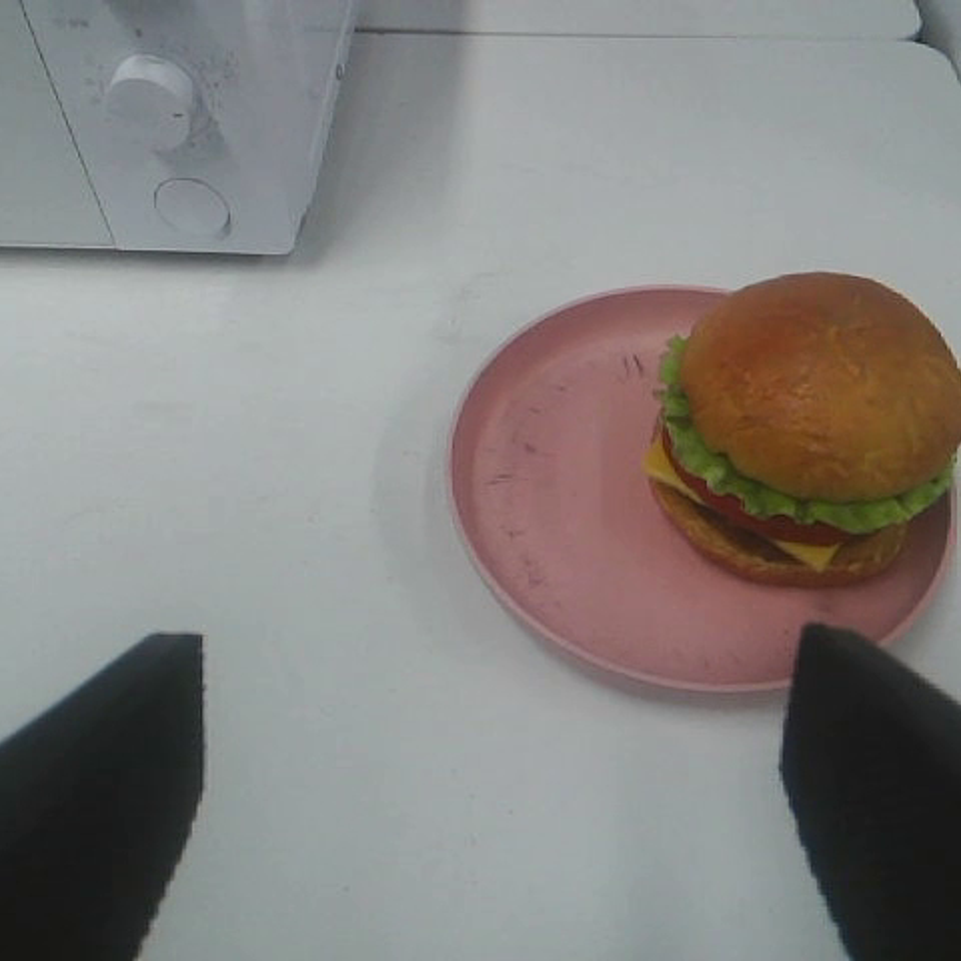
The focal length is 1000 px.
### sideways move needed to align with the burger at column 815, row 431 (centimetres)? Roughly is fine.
right by 12 centimetres

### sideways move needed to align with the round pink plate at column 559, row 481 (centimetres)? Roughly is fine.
right by 4 centimetres

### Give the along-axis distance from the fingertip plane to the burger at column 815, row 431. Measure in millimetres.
approximately 230 millimetres

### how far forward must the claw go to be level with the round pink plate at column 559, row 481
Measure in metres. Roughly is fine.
approximately 0.31 metres

